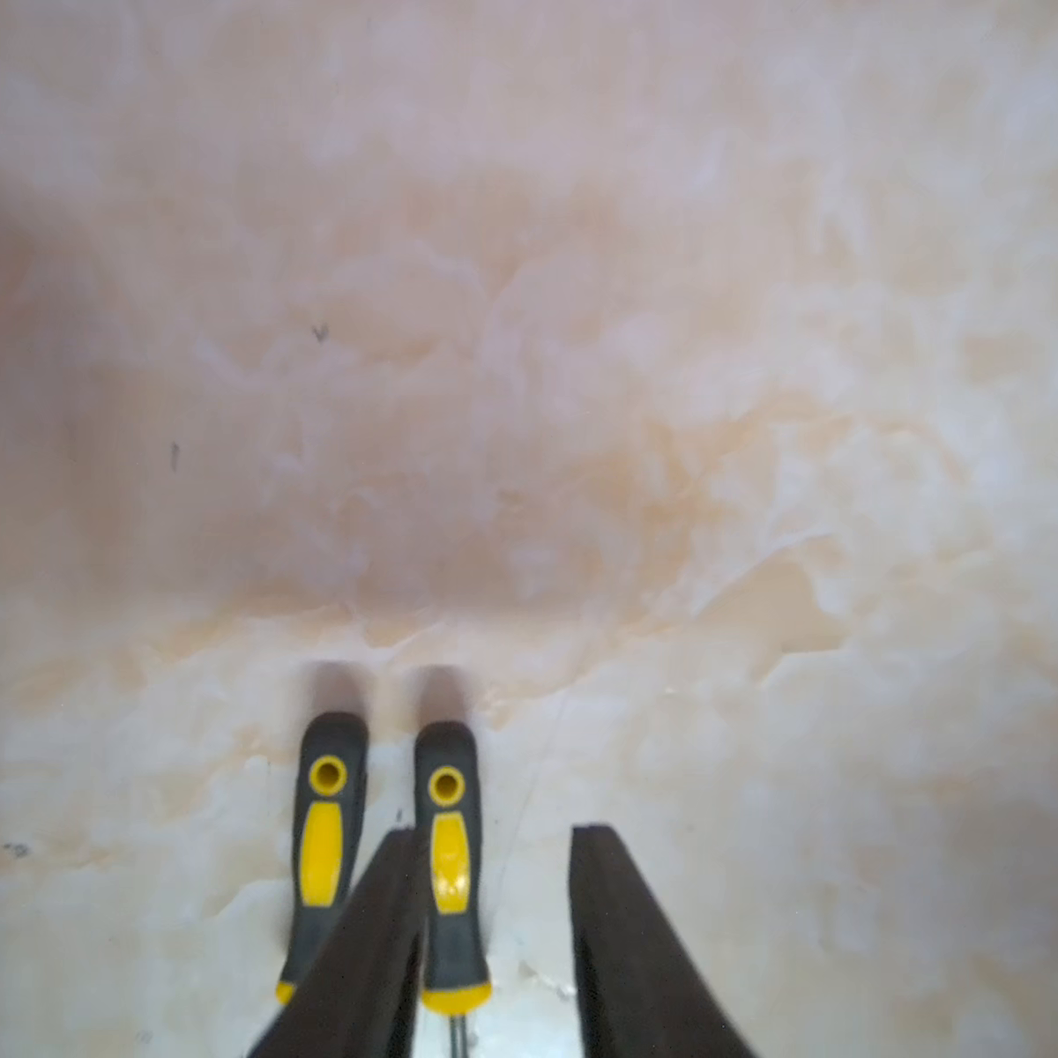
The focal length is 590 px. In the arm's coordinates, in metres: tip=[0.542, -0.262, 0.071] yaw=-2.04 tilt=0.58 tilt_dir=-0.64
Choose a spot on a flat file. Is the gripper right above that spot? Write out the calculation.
Flat file: pixel (447, 860)
Where the gripper would land: (474, 775)
Error right in the picture ≈ -0.006 m
Error up in the picture ≈ -0.017 m
Picture right, in the arm's axes = (cos(yaw), sin(yaw)) = (cos(-2.04), sin(-2.04)) = (-0.452, -0.892)
Picture up, in the arm's axes = (-sin(yaw), cos(yaw)) = (0.892, -0.452)
Move = error right * picture right + error up * picture up = -0.006 * (-0.452, -0.892) + (-0.017) * (0.892, -0.452) = (-0.012, 0.013) m
Target = tip + move = (0.542, -0.262) + (-0.012, 0.013) = (0.530, -0.249) m
Length of the move = sqrt((-0.012)^2 + 0.013^2) = 0.018 m
Lined up (within 0.02 m)? 0.018 < 0.02, so yes
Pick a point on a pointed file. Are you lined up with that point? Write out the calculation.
Pointed file: pixel (325, 845)
Where the gripper would land: (474, 775)
Error right in the picture ≈ -0.033 m
Error up in the picture ≈ -0.014 m
Picture right, in the arm's axes = (cos(yaw), sin(yaw)) = (cos(-2.04), sin(-2.04)) = (-0.452, -0.892)
Picture up, in the arm's axes = (-sin(yaw), cos(yaw)) = (0.892, -0.452)
Move = error right * picture right + error up * picture up = -0.033 * (-0.452, -0.892) + (-0.014) * (0.892, -0.452) = (0.002, 0.036) m
Target = tip + move = (0.542, -0.262) + (0.002, 0.036) = (0.544, -0.226) m
Length of the move = sqrt(0.002^2 + 0.036^2) = 0.036 m
Lined up (within 0.02 m)? 0.036 >= 0.02, so no
